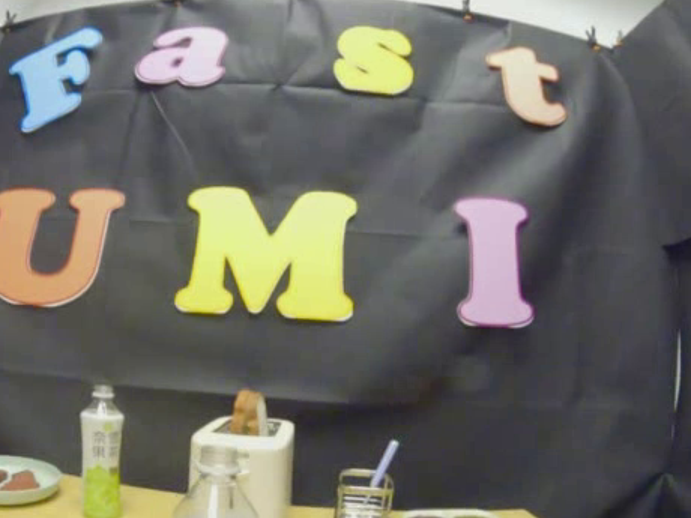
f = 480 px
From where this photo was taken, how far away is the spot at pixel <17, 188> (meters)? 0.923 metres
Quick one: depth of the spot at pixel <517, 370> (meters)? 0.855 metres
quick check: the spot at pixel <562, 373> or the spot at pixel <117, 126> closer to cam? The spot at pixel <562, 373>
